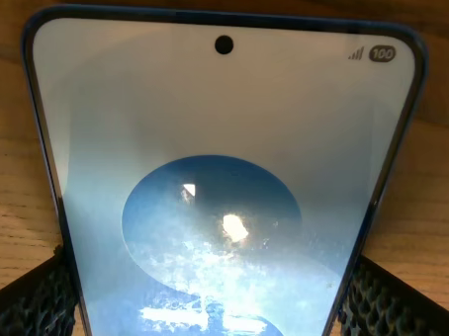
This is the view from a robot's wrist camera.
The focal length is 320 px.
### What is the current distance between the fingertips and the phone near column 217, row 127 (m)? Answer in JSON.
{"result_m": 0.048}

